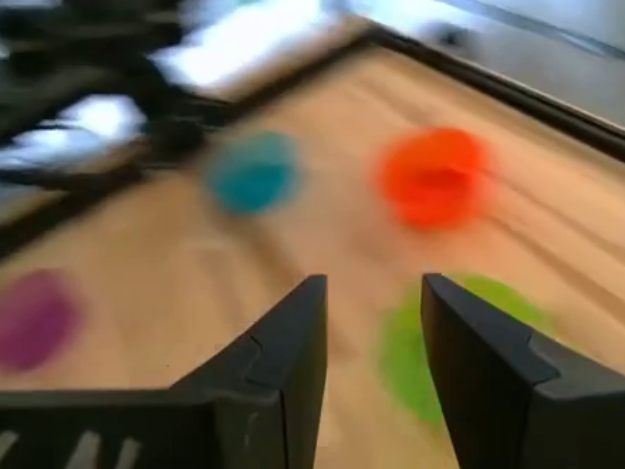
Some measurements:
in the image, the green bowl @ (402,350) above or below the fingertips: below
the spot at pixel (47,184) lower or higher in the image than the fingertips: higher
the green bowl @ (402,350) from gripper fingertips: 300 mm
